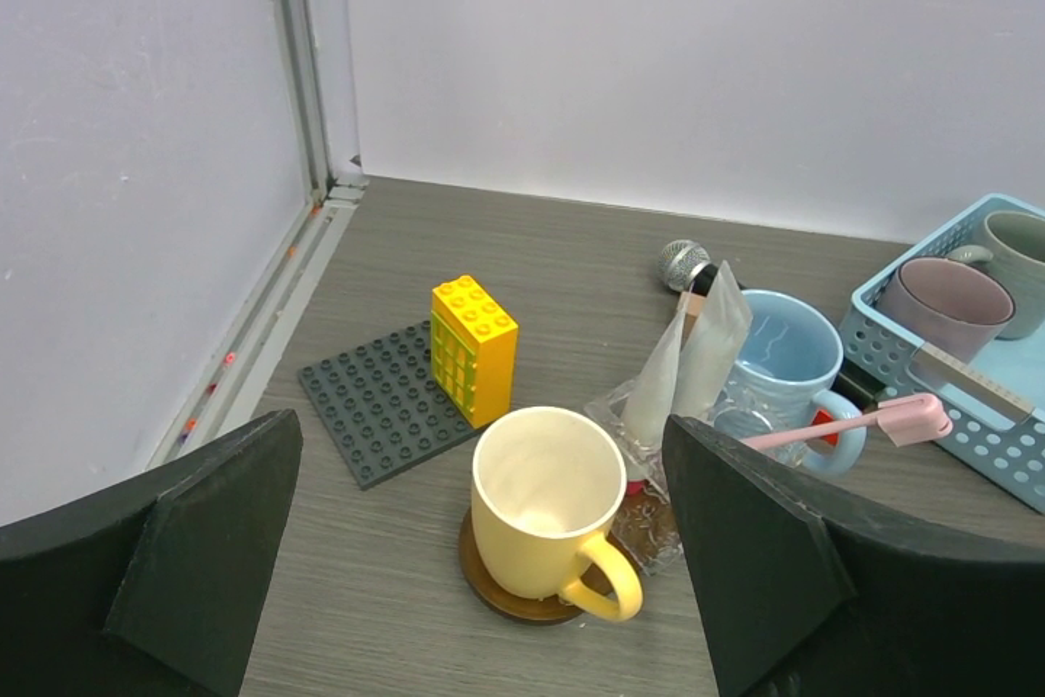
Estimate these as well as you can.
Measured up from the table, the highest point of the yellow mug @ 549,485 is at 128 millimeters.
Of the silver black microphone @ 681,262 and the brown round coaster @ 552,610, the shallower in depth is the brown round coaster.
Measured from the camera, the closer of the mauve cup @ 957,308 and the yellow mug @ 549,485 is the yellow mug.
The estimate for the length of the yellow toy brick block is 112 millimeters.
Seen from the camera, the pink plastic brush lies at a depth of 306 millimeters.
